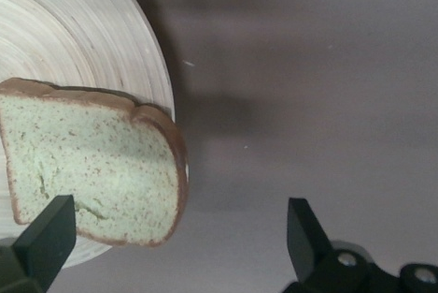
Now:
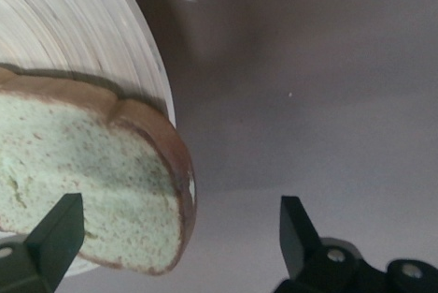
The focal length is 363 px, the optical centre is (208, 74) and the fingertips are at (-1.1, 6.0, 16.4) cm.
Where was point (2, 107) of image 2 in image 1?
[46, 111]
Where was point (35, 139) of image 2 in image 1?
[70, 135]
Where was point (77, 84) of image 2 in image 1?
[106, 94]
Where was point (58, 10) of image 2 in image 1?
[96, 43]
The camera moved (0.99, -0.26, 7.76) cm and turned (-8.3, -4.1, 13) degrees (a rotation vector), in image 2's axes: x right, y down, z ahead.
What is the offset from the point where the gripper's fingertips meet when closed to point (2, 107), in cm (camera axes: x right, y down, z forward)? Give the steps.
In image 1: (46, 111)
Lens distortion: small
Corrected for the turn = (46, 111) rotated by (8.3, 4.1, -13) degrees = (84, 90)
Parallax in x = 84 - 2 = 82 px
Pixels from centre = 84 - 208 = -124 px
Depth = (focal length * move right - pixels from centre * move ahead) / parallax = (363 * 0.99 - (-124) * 7.76) / 82 = (359.37 - (-962.24)) / 82 = 1321.61 / 82 = 16.1 cm
Right of the camera ~ -9.3 cm
Down from the camera ~ 1.5 cm
Offset = (right, down, depth) - fingertips = (-9.3, 1.5, 16.1) - (-1.1, 6.0, 16.4) = (-8.2, -4.5, -0.3) cm
If I closed now, would that point be between the fingertips? no
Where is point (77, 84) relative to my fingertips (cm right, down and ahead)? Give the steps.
In image 1: (106, 94)
Lens distortion: small
Corrected for the turn = (106, 94) rotated by (8.3, 4.1, -13) degrees = (135, 61)
Parallax in x = 135 - 77 = 58 px
Pixels from centre = 135 - 208 = -73 px
Depth = (focal length * move right - pixels from centre * move ahead) / parallax = (363 * 0.99 - (-73) * 7.76) / 58 = (359.37 - (-566.48)) / 58 = 925.85 / 58 = 16.0 cm
Right of the camera = (x - centre x) * depth / focal length = (77 - 208) * 16.0 / 363 = -5.8 cm
Down from the camera = (y - centre y) * depth / focal length = (84 - 74) * 16.0 / 363 = 0.4 cm
Offset = (right, down, depth) - fingertips = (-5.8, 0.4, 16.0) - (-1.1, 6.0, 16.4) = (-4.7, -5.6, -0.4) cm
If I closed now, would that point be between the fingertips? no
